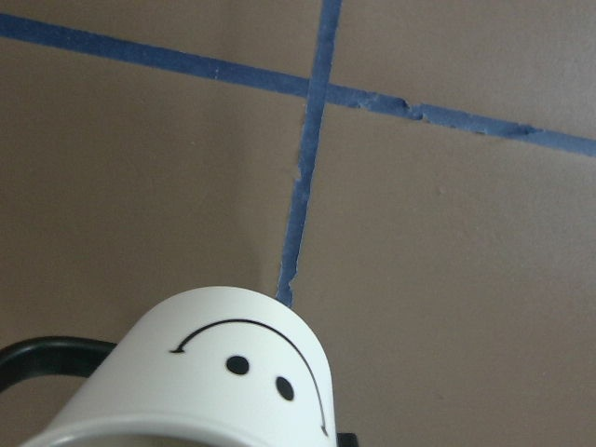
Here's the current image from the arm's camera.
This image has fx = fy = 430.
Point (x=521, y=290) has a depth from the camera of 24.3 centimeters.
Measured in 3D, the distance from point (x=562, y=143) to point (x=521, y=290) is 8.3 centimeters.
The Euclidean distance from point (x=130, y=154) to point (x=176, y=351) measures 12.0 centimeters.
